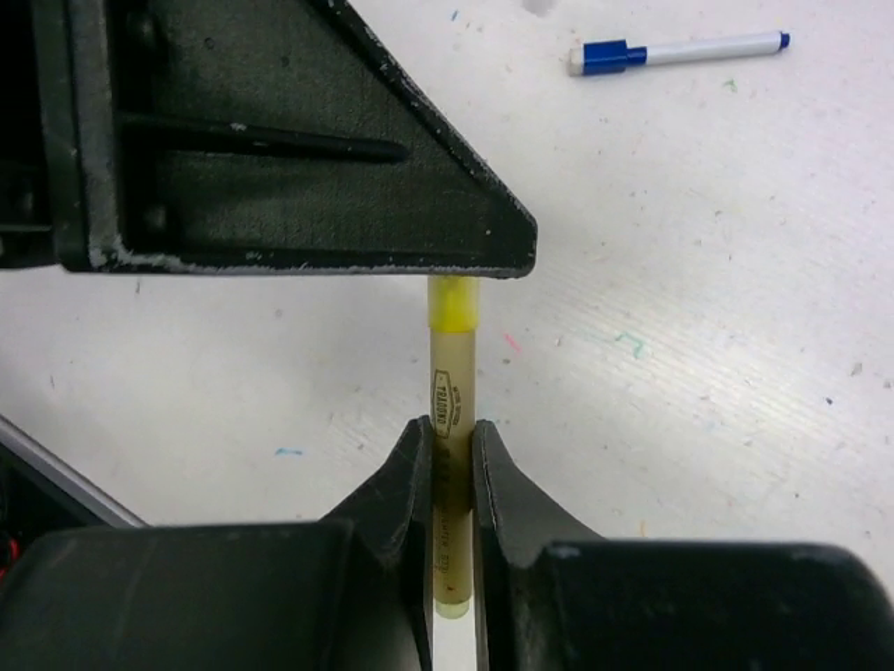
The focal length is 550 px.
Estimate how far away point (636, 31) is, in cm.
29.9
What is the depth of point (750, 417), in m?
0.270
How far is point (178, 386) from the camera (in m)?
0.327
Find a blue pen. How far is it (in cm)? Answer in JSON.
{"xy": [597, 56], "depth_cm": 29.0}
